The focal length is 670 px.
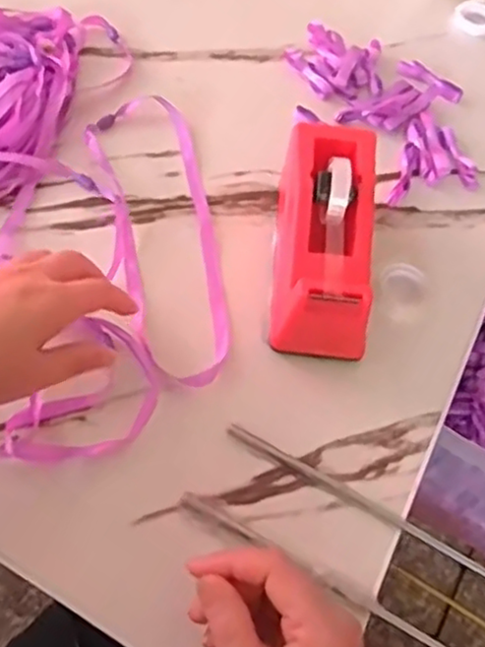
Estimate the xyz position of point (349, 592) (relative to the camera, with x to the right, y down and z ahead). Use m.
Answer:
(0.057, 0.143, 0.376)

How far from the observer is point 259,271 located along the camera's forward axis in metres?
0.477

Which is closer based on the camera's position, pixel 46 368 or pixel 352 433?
pixel 46 368

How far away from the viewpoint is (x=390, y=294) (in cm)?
48.1

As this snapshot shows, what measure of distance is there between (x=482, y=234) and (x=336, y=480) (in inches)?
9.01

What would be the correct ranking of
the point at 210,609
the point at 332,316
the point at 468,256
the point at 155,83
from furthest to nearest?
the point at 155,83, the point at 468,256, the point at 332,316, the point at 210,609

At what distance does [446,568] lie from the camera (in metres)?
1.132

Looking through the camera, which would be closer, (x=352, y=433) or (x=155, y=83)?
(x=352, y=433)

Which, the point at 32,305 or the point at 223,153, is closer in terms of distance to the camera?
the point at 32,305

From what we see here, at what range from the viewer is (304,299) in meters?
0.397

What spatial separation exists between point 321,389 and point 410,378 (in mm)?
61

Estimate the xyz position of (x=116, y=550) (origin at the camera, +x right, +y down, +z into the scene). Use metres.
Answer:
(-0.080, 0.143, 0.433)

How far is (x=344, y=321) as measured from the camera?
404 millimetres

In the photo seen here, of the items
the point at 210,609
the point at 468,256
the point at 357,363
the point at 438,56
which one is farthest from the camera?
the point at 438,56

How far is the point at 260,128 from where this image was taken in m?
0.543

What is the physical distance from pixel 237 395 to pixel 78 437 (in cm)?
10.1

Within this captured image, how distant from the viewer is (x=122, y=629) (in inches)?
16.82

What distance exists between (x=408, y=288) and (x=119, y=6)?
0.400m

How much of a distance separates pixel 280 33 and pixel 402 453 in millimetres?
446

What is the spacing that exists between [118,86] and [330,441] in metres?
0.344

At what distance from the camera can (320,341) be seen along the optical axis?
42.1 cm

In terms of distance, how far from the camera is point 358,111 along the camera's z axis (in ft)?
1.839

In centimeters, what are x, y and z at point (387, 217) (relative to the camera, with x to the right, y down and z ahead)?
(11.1, -8.2, 51.8)
